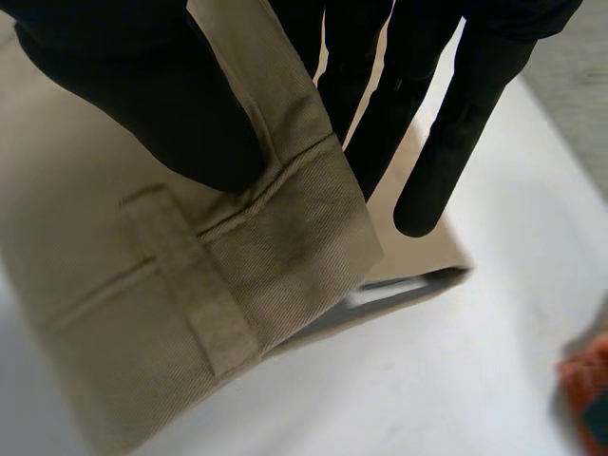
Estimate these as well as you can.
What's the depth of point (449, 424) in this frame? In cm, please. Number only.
22.9
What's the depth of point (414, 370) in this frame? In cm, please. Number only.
23.3
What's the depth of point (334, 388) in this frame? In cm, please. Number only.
19.9
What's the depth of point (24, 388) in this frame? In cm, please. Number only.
13.4
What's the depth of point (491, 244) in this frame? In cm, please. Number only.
34.1
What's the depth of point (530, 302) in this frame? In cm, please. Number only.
33.5
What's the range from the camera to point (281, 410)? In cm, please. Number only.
17.9
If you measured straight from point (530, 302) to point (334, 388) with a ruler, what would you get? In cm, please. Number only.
23.4
